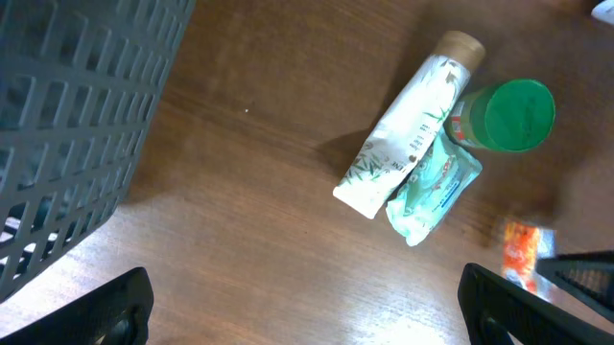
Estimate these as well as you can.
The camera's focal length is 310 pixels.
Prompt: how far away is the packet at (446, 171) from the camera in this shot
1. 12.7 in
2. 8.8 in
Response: 1

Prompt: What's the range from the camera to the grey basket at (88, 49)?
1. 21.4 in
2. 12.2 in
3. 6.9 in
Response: 3

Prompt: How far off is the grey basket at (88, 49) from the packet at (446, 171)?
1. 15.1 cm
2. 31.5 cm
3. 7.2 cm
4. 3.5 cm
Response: 2

